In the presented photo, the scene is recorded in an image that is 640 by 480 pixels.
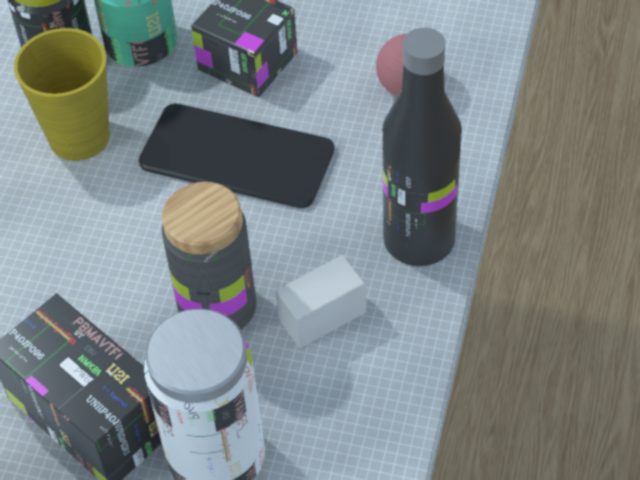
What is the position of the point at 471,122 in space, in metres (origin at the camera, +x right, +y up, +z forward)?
(0.133, 0.103, 1.313)

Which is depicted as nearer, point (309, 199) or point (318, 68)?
point (309, 199)

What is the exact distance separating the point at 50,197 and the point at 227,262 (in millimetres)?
242

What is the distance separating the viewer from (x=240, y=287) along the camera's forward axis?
3.759 ft

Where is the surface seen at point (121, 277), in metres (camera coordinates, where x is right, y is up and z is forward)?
(-0.163, -0.031, 1.229)

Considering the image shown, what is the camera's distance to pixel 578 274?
84.19 inches

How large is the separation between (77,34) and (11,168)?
134mm

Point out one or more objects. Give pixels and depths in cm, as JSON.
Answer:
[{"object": "bottle", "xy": [421, 157], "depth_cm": 111.2}, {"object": "box", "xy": [245, 42], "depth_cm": 129.9}]

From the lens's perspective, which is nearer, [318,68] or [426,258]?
[426,258]

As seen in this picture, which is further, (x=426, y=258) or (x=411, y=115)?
(x=426, y=258)

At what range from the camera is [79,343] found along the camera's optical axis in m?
1.106

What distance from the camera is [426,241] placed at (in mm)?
1197

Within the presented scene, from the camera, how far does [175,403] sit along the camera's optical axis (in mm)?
1002

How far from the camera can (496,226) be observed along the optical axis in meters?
2.194

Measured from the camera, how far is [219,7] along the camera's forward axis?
1325mm

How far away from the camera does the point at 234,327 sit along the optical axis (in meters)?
1.015

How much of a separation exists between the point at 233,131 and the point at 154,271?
15.4cm

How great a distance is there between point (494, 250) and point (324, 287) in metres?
1.035
